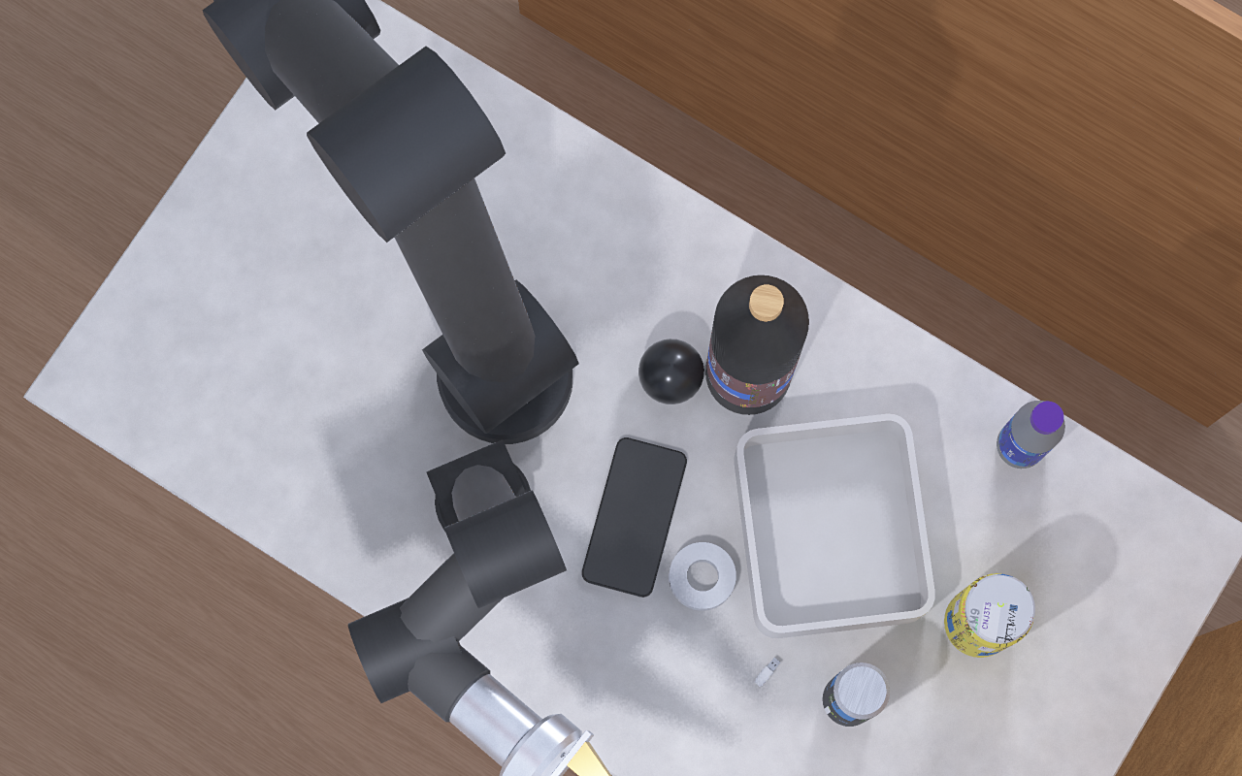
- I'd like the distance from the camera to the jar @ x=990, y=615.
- Approx. 2.15 m.
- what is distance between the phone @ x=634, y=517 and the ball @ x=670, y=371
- Approx. 0.15 m.
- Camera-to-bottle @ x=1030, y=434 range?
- Approx. 2.20 m.
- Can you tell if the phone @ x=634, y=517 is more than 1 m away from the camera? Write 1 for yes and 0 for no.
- 1
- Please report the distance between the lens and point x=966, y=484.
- Approx. 2.32 m.
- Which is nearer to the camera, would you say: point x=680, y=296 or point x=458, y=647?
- Point x=458, y=647.
